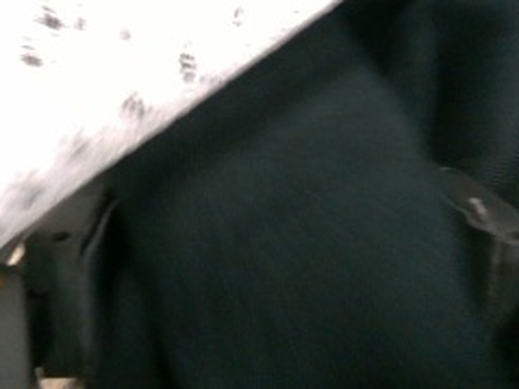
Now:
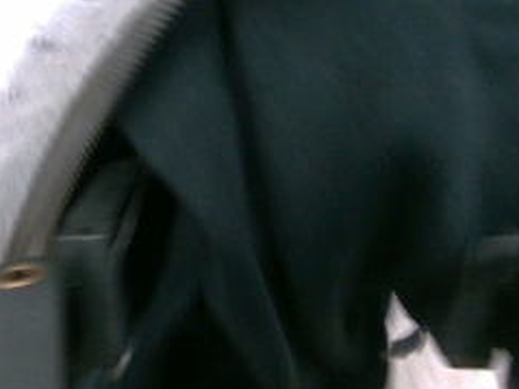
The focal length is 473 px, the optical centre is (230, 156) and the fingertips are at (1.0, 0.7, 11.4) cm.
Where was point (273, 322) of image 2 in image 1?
[211, 355]
